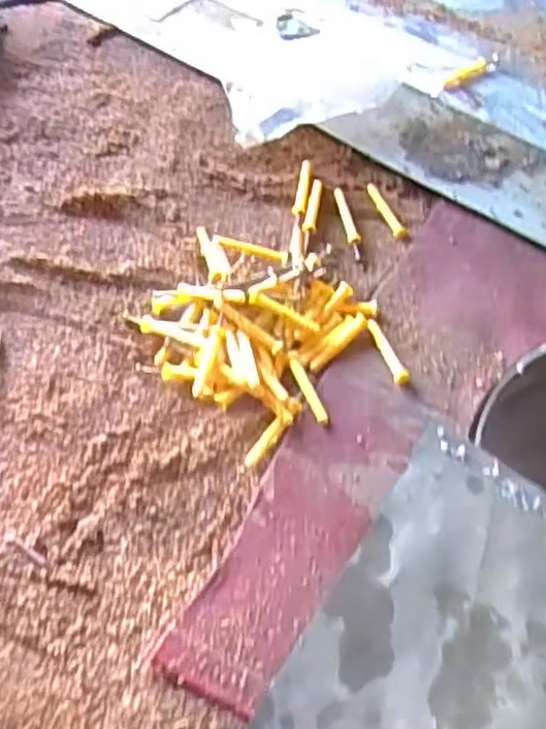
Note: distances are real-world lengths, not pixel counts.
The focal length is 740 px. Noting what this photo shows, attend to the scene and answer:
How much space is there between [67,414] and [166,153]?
10.23 inches

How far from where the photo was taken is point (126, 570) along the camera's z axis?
0.465m

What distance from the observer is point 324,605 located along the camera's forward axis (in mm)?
447

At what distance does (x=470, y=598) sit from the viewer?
1.460ft

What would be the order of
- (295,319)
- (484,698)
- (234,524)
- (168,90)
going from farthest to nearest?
(168,90)
(295,319)
(234,524)
(484,698)

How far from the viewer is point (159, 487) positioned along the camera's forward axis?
19.46 inches

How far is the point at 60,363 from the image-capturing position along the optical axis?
21.58 inches

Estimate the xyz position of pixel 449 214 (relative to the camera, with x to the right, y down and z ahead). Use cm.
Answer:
(15.2, -12.9, 61.5)

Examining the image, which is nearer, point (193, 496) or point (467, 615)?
point (467, 615)

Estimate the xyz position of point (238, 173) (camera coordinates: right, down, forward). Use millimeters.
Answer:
(-30, -169, 646)

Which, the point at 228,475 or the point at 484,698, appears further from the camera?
the point at 228,475

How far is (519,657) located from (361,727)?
0.097 meters

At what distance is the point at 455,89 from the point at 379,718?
54.6 centimetres

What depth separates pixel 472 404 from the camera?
1.699ft

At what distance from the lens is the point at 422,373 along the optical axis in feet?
1.755

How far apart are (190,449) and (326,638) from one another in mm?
148

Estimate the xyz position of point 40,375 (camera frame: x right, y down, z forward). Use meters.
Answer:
(-0.162, 0.006, 0.544)

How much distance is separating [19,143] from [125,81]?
0.395 ft

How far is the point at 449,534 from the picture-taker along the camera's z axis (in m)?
0.464

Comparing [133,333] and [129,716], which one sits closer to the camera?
[129,716]

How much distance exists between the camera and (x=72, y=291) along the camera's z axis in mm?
578

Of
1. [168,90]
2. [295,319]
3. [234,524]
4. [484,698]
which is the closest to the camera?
[484,698]

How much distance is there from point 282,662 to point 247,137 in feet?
1.427
